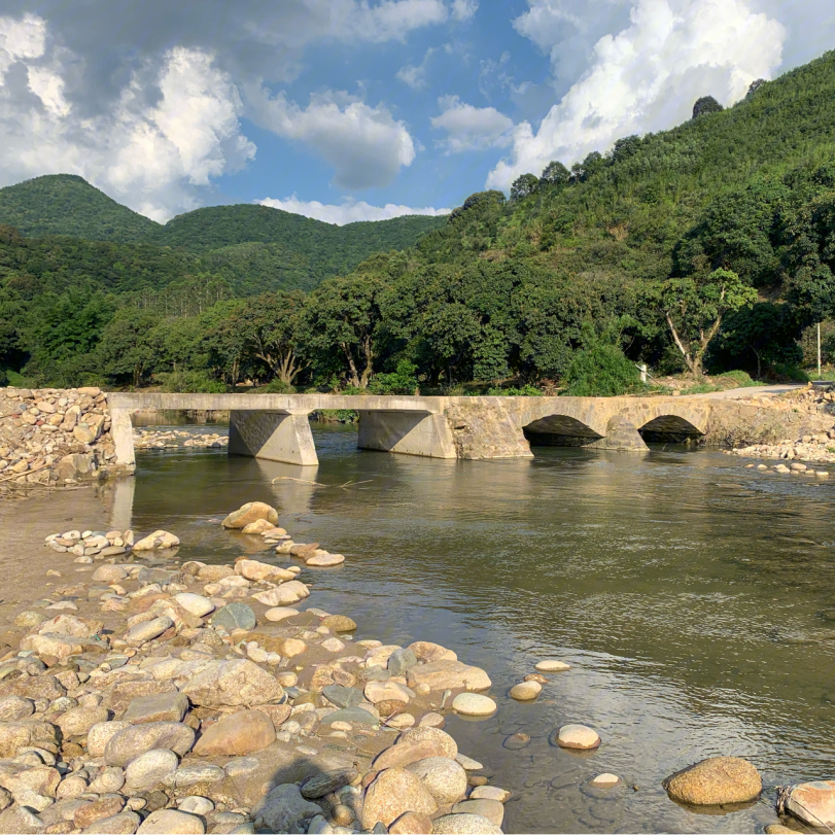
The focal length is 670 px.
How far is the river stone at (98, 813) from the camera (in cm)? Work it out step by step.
Edges: (73, 821), (124, 799)
Physical size ≈ 41.3 cm
Size in the image = √((124 - 73)² + (821 - 799)²) = 56 px
Distance from the camera = focal length · physical size / size in the image = 670 · 41.3 / 56 = 494.1 cm
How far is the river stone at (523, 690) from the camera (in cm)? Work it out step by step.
Edges: (508, 693), (542, 687)
Physical size ≈ 38.3 cm
Size in the image = √((542 - 508)² + (693 - 687)²) = 35 px
Distance from the camera = focal length · physical size / size in the image = 670 · 38.3 / 35 = 733.2 cm
